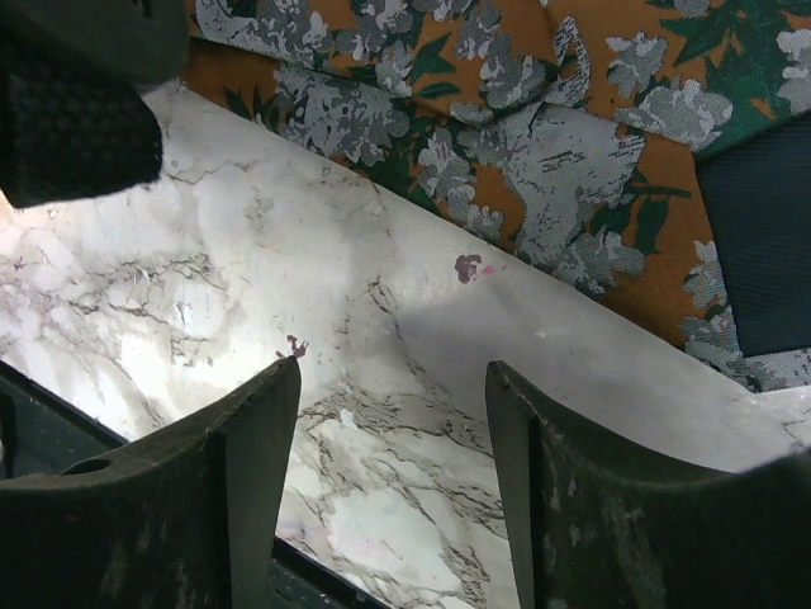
What is the remaining forward travel for the fingers to reach the fabric seen at column 548, row 123 in centimeters? Tell me briefly.
Answer:
Approximately 3.3 centimetres.
Is the fabric seen at column 548, row 123 located at the right of the gripper, in this picture?
Answer:
yes
